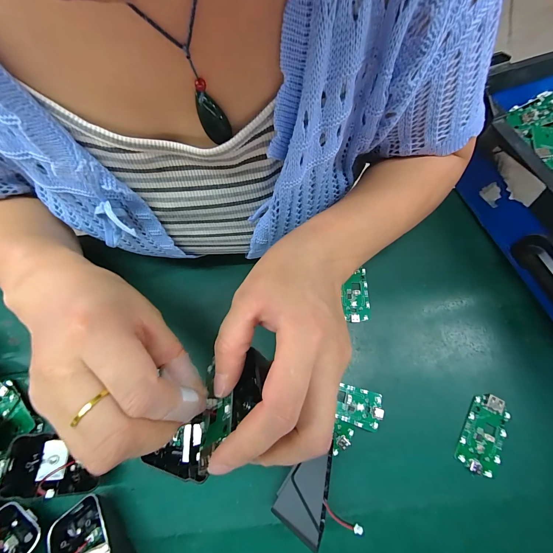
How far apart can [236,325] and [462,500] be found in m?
0.24

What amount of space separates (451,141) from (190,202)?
21.2 centimetres

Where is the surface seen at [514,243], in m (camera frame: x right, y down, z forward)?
(0.235, -0.033, 0.265)

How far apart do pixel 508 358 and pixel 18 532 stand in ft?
1.46

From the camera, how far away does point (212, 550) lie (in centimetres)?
21.4

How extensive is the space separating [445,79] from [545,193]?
0.14 m

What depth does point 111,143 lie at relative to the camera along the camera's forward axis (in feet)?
0.53

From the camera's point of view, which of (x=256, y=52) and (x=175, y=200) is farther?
(x=175, y=200)

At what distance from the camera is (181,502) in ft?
0.75

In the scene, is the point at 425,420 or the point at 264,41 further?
the point at 425,420

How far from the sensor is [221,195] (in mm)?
203

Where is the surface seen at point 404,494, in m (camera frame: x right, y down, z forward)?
(0.105, 0.179, 0.221)

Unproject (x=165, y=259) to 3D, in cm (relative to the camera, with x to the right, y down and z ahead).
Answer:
(-12.1, -1.8, 29.5)

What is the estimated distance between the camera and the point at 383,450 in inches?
9.32

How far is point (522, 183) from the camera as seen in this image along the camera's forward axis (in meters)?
0.24

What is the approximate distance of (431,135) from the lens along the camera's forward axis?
20.6 cm

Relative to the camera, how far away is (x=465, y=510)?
214mm

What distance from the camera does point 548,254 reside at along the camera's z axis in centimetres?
23.5

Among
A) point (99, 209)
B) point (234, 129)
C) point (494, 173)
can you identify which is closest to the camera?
point (234, 129)

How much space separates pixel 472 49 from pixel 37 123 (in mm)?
255

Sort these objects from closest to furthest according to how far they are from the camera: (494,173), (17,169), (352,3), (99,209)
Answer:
(352,3)
(99,209)
(17,169)
(494,173)

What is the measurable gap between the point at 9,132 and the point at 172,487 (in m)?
0.29
